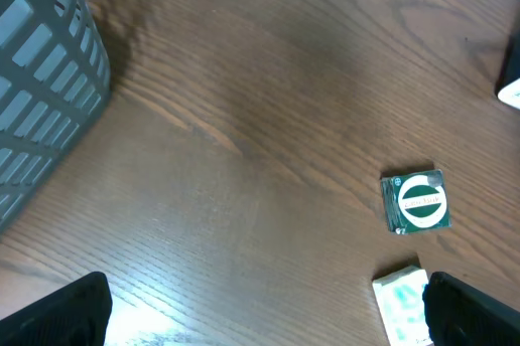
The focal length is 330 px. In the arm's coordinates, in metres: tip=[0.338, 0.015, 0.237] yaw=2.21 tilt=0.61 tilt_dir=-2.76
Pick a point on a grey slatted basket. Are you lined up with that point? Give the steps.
Grey slatted basket: pixel (25, 63)
Going straight down, the gripper lands at: (220, 240)
Offset right in the picture: about -0.114 m
Offset up in the picture: about 0.103 m
Picture right, in the arm's axes = (cos(yaw), sin(yaw)) = (cos(2.21), sin(2.21)) = (-0.597, 0.803)
Picture up, in the arm's axes = (-sin(yaw), cos(yaw)) = (-0.803, -0.597)
Move = offset right * picture right + offset up * picture up = -0.114 * (-0.597, 0.803) + 0.103 * (-0.803, -0.597) = (-0.015, -0.153) m
New position = tip + move = (0.338, 0.015) + (-0.015, -0.153) = (0.323, -0.138) m
Distance to move = sqrt((-0.015)^2 + (-0.153)^2) = 0.154 m
Lined up (within 0.02 m)? 0.154 >= 0.02, so no
